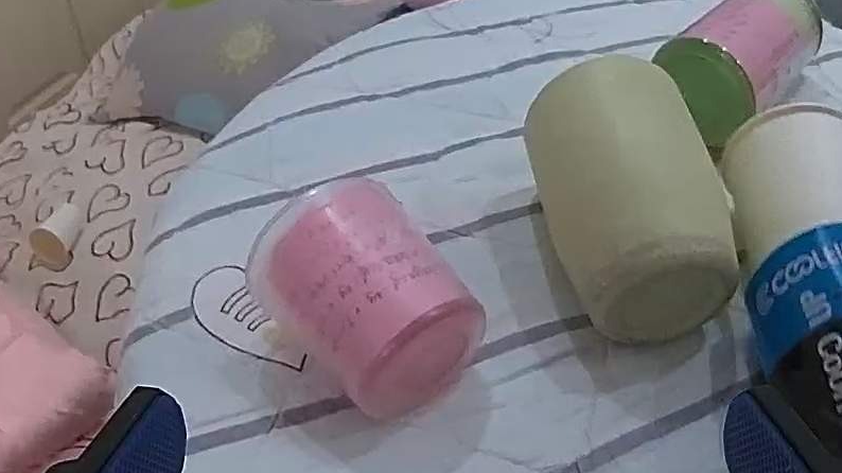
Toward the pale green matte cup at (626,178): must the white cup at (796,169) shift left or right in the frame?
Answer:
left
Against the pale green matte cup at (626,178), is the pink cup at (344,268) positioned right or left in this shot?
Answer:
left
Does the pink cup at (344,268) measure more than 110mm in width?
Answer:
No
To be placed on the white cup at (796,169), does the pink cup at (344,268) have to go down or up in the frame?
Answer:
up
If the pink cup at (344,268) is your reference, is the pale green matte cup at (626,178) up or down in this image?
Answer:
up
